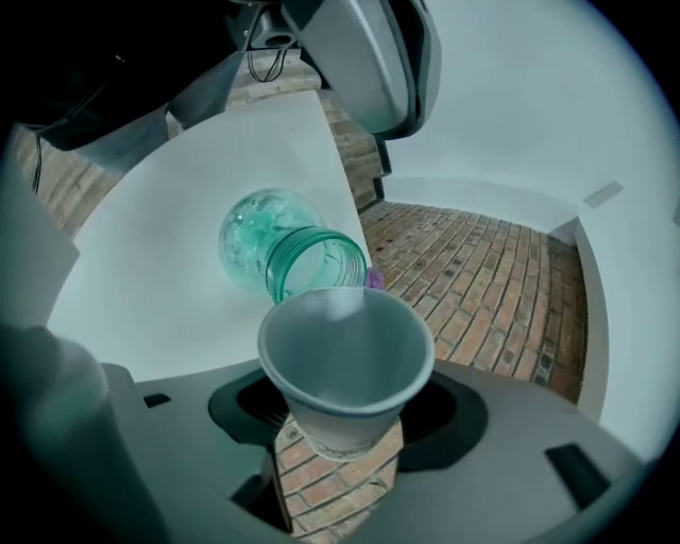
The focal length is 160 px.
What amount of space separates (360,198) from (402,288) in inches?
39.97

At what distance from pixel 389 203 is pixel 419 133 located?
1.907ft

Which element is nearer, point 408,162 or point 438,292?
point 438,292

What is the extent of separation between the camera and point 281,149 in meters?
0.23

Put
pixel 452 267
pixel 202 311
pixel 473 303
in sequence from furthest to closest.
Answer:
pixel 452 267, pixel 473 303, pixel 202 311

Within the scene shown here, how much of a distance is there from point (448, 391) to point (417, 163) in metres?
1.37

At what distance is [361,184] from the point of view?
124.4cm

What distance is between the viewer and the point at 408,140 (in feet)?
3.05

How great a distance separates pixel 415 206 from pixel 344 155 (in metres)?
0.67

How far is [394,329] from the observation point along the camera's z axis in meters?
0.09

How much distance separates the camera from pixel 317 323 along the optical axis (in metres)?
0.10

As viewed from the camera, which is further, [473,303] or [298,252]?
[473,303]

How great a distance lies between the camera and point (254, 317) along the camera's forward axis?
0.32 meters

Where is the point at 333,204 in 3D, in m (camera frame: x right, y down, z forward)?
(-0.019, -0.156, 0.336)

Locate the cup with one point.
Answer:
[345, 367]

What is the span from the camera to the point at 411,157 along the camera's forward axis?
3.240 feet

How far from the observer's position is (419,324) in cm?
7.4

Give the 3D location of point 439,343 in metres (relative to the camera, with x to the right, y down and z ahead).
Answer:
(0.266, 0.186, 0.383)
